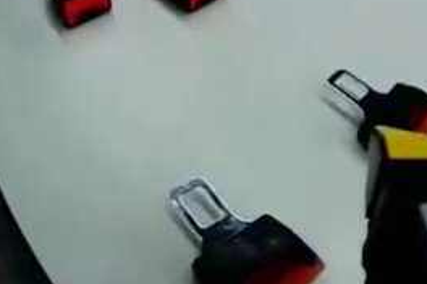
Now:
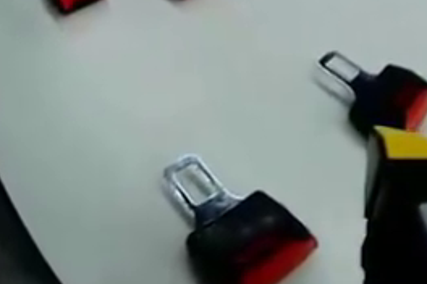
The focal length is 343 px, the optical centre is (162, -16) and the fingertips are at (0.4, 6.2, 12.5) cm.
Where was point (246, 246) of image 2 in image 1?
[253, 269]
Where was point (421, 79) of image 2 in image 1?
out of view
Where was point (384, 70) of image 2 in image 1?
[393, 88]
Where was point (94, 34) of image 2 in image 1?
[100, 49]
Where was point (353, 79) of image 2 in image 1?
[362, 98]
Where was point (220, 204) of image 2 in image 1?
[227, 227]
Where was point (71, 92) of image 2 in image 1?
[76, 109]
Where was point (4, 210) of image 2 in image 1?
[4, 223]
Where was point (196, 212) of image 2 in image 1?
[203, 235]
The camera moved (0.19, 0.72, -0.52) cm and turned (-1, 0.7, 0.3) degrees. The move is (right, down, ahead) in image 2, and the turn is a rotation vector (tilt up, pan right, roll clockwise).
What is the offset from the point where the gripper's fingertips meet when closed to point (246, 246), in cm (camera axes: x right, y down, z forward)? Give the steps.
In image 1: (253, 269)
Lens distortion: too large to triangulate
Depth by eye ≈ 10.9 cm
Right of the camera ≈ 3.5 cm
Down from the camera ≈ 11.0 cm
Offset = (right, down, depth) - fingertips = (3.5, 11.0, 10.9) - (0.4, 6.2, 12.5) = (3.1, 4.8, -1.6) cm
Between the fingers? no
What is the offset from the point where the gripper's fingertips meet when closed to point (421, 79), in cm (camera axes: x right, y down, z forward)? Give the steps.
In image 1: out of view, so can't triangulate
Depth by eye ≈ 16.6 cm
Right of the camera ≈ 16.4 cm
Down from the camera ≈ 6.1 cm
Offset = (right, down, depth) - fingertips = (16.4, 6.1, 16.6) - (0.4, 6.2, 12.5) = (16.0, -0.1, 4.1) cm
Between the fingers? no
